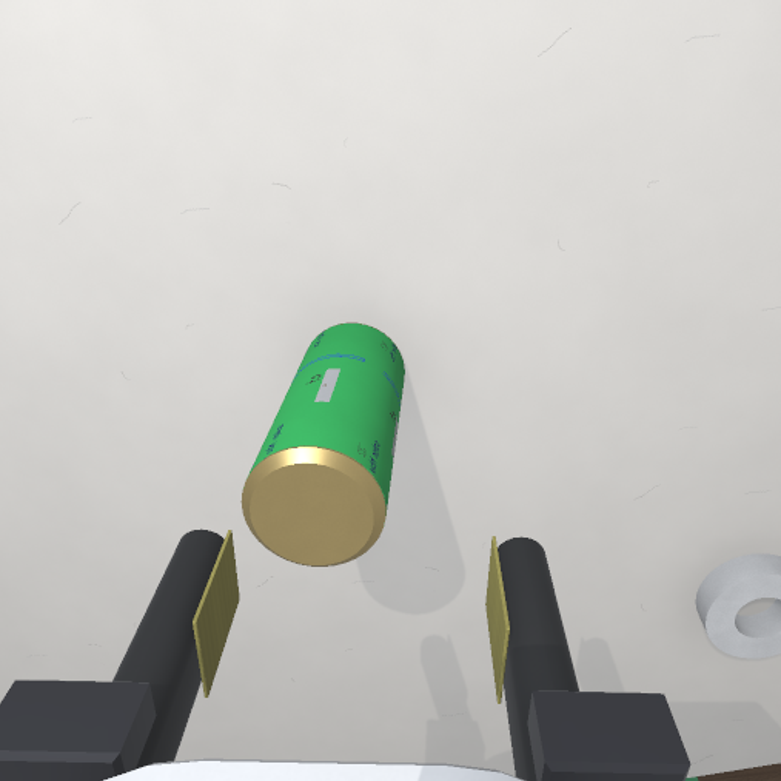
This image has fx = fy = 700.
Q: Give me the in-plane correction for aiming the gripper at the point at (435, 105). A rough figure will do. Don't use digits.
A: right two centimetres and up nine centimetres
Q: what's the forward distance to the can from the fingertips along the gripper's pointing direction
A rough figure will do. Don't use digits.
A: eight centimetres
Q: In 3D, how far are the fingertips from the point at (669, 194)? A rough figure will do. Don't use digits.
A: twenty-five centimetres
Q: Along the line the hand is pointing, how far ahead of the fingertips does the point at (435, 105) lie? A rough figure will do. Don't use digits.
A: twenty-one centimetres
